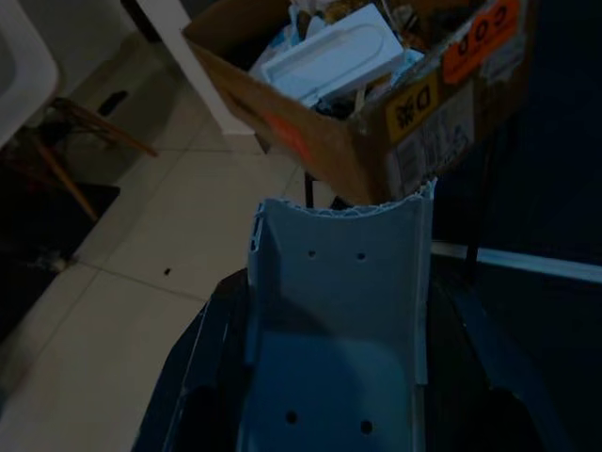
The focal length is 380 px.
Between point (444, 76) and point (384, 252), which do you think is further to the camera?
point (444, 76)

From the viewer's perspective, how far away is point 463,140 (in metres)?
0.473

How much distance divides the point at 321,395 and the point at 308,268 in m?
0.031

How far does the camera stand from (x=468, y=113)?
0.453 metres

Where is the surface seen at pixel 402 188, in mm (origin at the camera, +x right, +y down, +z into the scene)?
(117, -38, 442)

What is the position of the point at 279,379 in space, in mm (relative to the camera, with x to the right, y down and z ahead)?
(-5, 38, 92)

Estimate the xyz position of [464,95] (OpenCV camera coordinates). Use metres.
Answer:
(0.185, -0.143, 0.431)

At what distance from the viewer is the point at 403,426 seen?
0.285ft

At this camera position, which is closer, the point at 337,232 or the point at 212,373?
the point at 212,373

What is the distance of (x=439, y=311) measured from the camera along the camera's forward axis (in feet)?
0.264

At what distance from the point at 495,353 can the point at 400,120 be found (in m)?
0.358

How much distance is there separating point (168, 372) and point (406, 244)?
0.187ft

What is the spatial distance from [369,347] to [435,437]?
0.082 feet

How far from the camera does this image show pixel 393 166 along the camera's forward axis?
1.371 feet

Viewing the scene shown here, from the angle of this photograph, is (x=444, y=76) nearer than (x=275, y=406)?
No

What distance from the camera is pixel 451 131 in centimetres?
45.0

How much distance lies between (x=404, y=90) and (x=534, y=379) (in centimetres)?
35.6

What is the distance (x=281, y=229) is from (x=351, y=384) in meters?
0.042

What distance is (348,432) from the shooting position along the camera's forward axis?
0.089 meters

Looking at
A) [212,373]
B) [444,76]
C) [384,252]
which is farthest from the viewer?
[444,76]

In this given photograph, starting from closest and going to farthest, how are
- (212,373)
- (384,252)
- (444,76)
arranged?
(212,373) → (384,252) → (444,76)

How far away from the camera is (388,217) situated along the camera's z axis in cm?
8.8

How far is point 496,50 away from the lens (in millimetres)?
421
